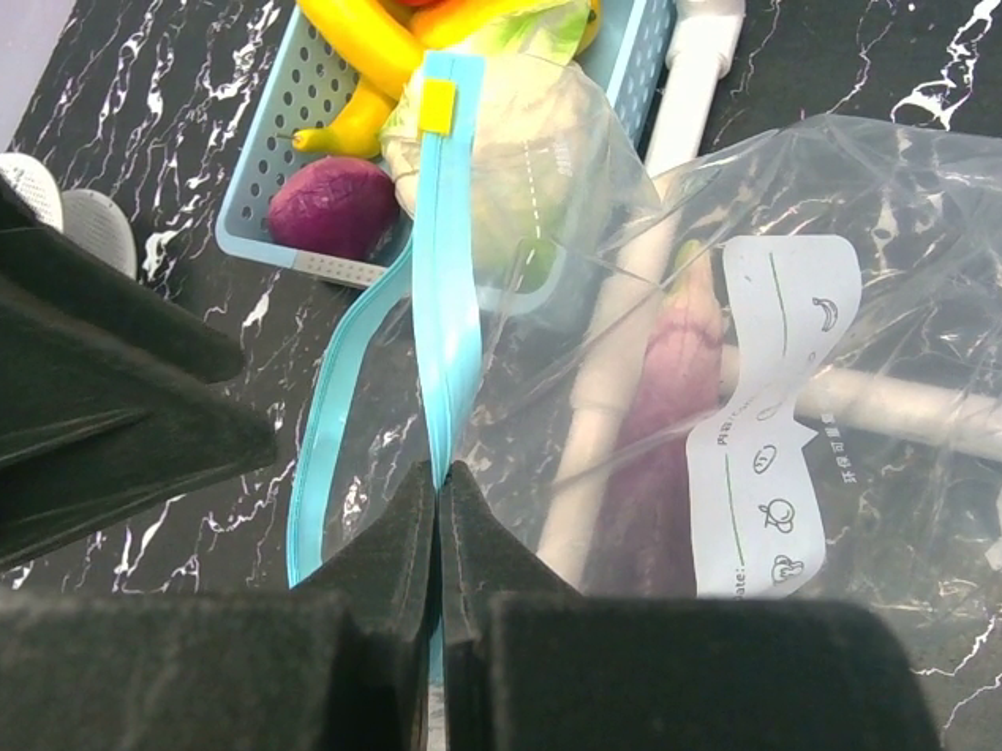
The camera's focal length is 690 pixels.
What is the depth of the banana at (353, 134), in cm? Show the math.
True span ≈ 3.3 cm
Edge pixels: (337, 116), (373, 157)
Apparent span = √((373 − 337)² + (157 − 116)²) = 55 px
Distance = focal length × true span / apparent span = 690 × 3.3 / 55 = 41.4 cm
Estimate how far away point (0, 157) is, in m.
0.534
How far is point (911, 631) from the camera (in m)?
0.287
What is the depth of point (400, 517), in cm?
10.8
